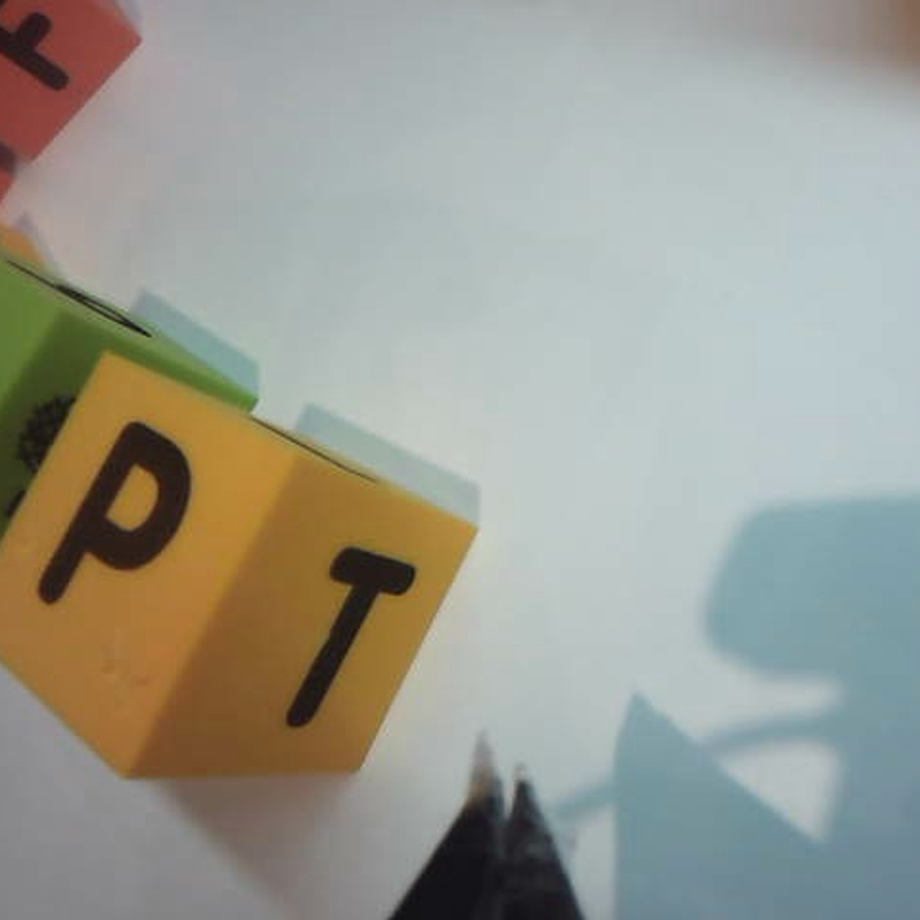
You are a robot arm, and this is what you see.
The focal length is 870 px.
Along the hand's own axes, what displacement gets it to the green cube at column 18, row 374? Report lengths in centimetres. 9.5 cm left, 1.2 cm up, 7.8 cm forward
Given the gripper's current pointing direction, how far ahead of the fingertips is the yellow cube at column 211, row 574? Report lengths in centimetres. 3.4 cm
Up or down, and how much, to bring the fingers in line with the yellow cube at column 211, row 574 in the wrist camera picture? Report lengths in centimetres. 0.3 cm up
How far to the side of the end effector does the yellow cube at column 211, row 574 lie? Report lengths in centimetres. 4.5 cm left
